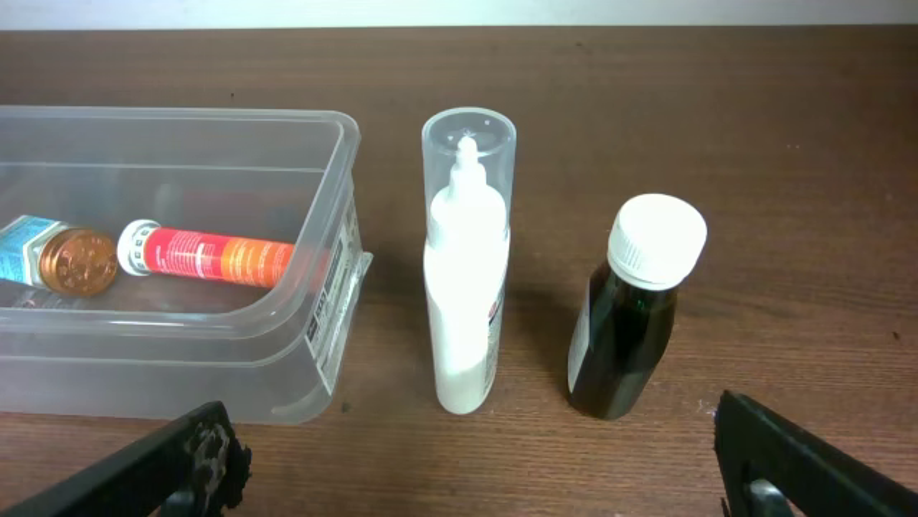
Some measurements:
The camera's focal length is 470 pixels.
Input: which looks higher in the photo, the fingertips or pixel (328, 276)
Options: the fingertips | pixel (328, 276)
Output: pixel (328, 276)
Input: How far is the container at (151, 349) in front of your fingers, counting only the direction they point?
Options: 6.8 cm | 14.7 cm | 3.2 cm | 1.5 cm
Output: 6.8 cm
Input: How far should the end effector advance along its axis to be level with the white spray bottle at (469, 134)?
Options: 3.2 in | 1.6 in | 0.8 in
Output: 3.2 in
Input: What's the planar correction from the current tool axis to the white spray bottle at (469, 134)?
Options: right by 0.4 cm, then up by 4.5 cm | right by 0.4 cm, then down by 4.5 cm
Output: right by 0.4 cm, then up by 4.5 cm
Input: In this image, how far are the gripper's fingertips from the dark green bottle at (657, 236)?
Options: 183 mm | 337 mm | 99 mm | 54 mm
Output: 99 mm
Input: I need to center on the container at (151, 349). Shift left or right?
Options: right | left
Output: left
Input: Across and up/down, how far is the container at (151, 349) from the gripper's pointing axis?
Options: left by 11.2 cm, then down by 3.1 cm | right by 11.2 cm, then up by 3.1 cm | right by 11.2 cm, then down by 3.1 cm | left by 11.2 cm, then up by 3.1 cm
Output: left by 11.2 cm, then down by 3.1 cm
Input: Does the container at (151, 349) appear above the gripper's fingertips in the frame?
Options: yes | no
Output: yes
